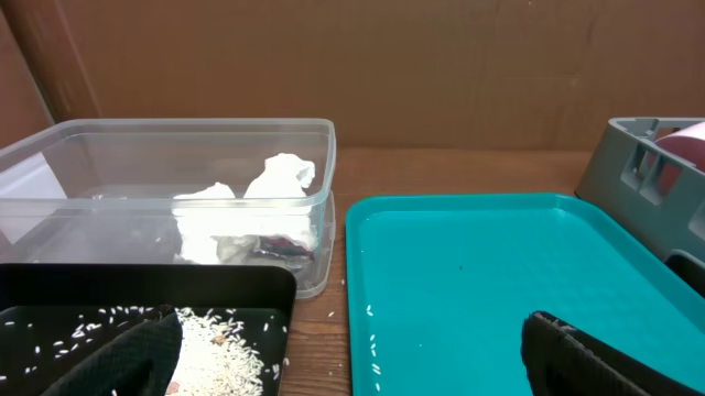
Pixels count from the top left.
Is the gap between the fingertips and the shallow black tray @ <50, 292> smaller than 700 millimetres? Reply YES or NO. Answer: YES
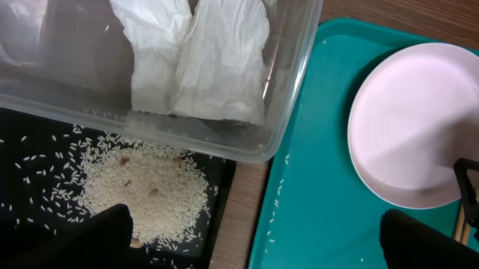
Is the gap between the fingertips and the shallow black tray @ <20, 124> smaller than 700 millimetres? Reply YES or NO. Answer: YES
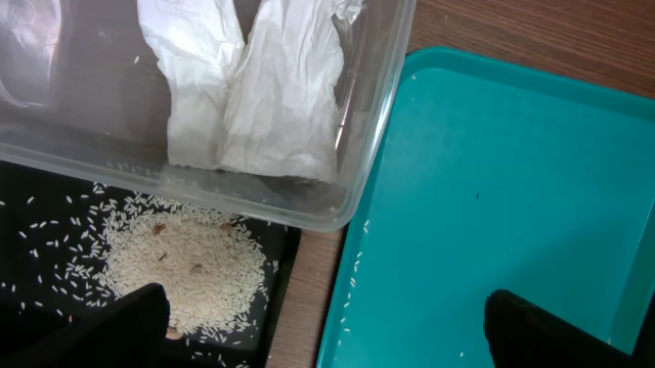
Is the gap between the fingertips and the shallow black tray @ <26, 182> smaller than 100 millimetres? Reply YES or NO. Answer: NO
